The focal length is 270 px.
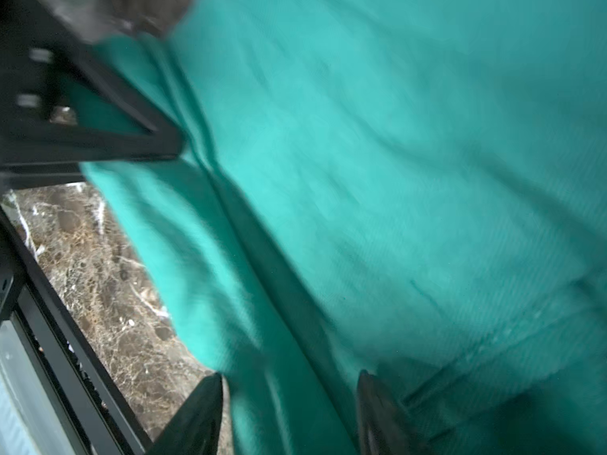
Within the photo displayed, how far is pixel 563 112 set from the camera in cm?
9.9

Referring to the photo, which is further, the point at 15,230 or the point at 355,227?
the point at 15,230

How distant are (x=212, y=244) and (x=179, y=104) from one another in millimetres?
81

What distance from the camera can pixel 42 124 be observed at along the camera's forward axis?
97mm

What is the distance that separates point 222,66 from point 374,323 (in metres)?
0.15

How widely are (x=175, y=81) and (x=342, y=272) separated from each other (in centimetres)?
13.8

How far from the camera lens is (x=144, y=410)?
164 millimetres

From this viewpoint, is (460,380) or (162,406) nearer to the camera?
(460,380)

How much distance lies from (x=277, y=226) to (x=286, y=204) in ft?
0.04

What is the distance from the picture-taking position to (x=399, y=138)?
0.11 metres

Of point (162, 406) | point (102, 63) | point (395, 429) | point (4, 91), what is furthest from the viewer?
point (162, 406)

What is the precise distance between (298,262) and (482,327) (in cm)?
7.3

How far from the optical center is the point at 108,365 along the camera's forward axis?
181 mm

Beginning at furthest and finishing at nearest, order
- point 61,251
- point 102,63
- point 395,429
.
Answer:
point 61,251 → point 102,63 → point 395,429

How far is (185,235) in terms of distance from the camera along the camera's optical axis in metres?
0.12

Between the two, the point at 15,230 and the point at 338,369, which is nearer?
the point at 338,369

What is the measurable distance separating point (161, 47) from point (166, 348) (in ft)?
0.57

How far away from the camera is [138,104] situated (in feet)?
0.41

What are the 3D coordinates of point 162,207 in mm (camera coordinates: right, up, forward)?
(-69, 9, 127)

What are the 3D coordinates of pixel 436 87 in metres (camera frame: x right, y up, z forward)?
(0.052, 0.051, 0.110)

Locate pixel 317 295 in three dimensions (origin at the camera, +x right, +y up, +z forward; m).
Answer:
(0.006, -0.029, 0.122)

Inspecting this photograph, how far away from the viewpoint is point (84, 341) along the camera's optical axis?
0.633 feet

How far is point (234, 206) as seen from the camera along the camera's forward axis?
5.44 inches
